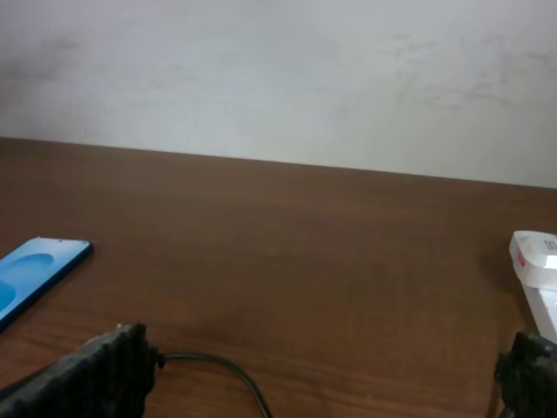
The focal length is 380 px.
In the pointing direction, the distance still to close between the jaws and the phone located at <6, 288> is 8.2 inches.
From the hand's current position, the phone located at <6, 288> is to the left.
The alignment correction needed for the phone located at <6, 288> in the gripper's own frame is 11.9 inches to the left and 5.5 inches down.
